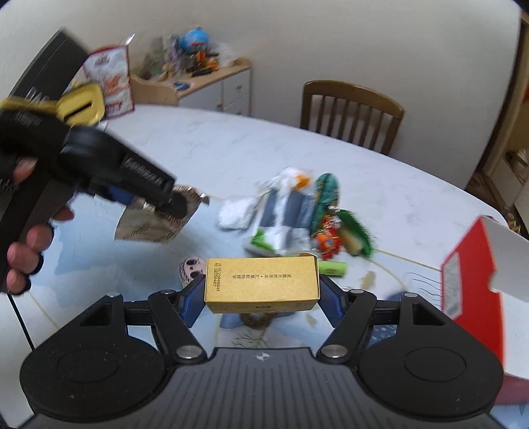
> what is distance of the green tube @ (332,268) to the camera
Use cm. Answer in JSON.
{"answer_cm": 27.8}
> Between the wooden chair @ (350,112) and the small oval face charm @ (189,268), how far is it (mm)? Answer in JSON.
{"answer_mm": 1031}
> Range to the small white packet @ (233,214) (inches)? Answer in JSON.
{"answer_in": 12.9}
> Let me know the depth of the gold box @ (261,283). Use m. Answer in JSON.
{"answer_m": 0.128}
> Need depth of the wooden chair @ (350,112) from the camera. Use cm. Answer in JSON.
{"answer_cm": 98.9}
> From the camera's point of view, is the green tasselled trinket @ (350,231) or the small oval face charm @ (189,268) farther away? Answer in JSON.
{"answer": "green tasselled trinket"}
